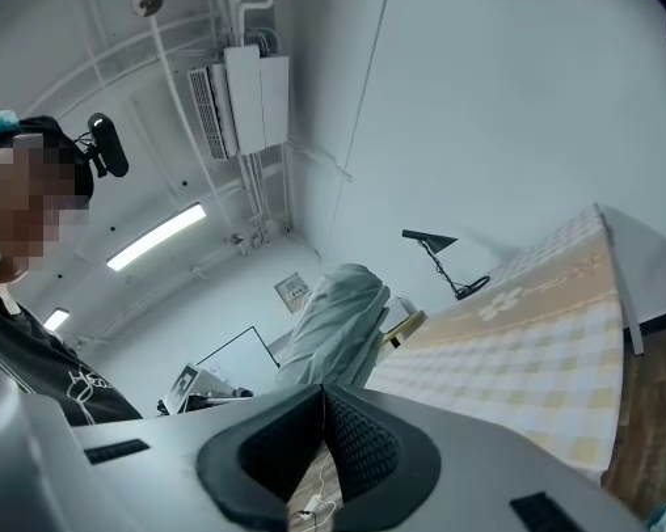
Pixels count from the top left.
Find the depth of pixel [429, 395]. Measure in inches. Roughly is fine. 17 in
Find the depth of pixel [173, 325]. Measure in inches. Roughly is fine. 102 in
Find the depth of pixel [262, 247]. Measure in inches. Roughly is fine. 137 in
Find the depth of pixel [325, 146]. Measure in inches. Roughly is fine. 73 in
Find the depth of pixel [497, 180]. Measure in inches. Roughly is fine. 33 in
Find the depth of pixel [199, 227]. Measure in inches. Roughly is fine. 102 in
